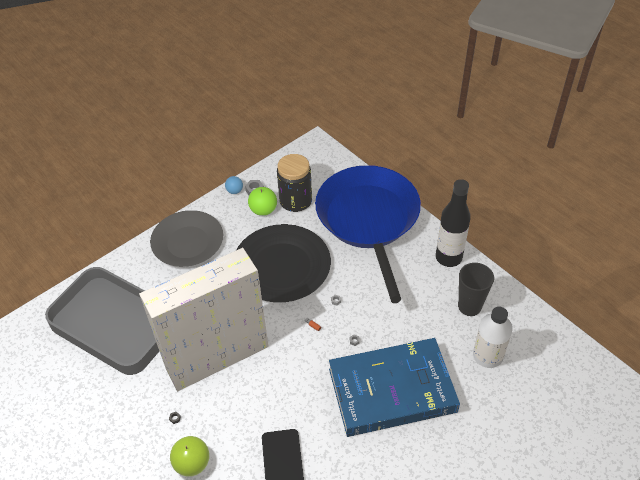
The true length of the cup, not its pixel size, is 11 cm.
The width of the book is 15 cm.
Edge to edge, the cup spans 6 cm.
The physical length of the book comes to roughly 22 cm.
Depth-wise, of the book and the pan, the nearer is the book.
